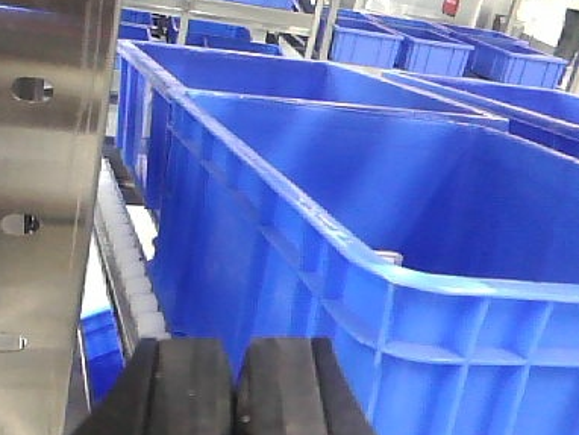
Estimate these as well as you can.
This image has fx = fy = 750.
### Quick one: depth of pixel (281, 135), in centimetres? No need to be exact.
67

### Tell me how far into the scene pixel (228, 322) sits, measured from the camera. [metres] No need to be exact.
0.44

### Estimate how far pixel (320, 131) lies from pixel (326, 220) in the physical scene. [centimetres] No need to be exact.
39

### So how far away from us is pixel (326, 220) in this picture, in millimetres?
313

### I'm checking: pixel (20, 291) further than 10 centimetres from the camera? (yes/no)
Yes

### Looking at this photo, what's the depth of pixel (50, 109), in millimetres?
231

